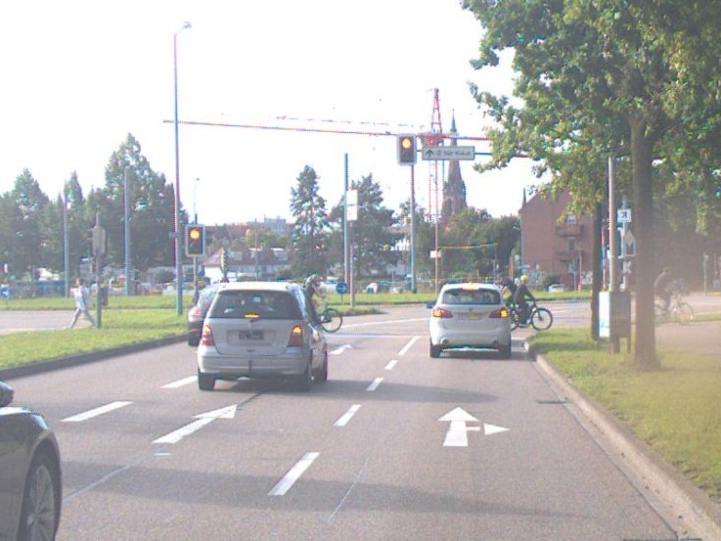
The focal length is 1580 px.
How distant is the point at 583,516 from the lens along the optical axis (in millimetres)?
11039

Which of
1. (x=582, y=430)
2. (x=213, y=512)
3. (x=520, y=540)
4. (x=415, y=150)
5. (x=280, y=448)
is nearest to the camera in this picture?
(x=520, y=540)

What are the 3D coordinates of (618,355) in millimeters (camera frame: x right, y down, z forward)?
(5000, 1568, 30289)

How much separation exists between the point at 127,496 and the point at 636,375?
1420cm

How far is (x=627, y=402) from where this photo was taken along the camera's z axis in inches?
754

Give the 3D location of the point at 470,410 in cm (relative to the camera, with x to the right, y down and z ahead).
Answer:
(144, 175, 2069)

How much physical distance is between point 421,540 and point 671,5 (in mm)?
7913

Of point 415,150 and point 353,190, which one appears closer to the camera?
point 415,150

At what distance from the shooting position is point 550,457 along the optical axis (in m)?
15.0

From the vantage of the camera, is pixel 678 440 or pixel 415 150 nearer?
pixel 678 440

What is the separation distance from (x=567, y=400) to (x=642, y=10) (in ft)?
27.0

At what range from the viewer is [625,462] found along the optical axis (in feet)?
47.5

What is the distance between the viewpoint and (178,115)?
183 feet

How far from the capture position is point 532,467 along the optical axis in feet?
46.0

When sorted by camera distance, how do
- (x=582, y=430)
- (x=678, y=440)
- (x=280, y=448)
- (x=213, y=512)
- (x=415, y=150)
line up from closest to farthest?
1. (x=213, y=512)
2. (x=678, y=440)
3. (x=280, y=448)
4. (x=582, y=430)
5. (x=415, y=150)

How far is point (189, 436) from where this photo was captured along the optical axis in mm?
16781

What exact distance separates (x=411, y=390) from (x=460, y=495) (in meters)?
12.0

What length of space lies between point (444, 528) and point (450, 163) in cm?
4148

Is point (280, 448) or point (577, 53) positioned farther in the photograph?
point (577, 53)

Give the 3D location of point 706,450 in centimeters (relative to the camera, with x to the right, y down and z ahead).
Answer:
(299, 148, 1344)

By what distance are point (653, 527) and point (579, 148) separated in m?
23.8

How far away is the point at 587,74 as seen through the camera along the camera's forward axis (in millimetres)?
24155

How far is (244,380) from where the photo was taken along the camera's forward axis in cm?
2315
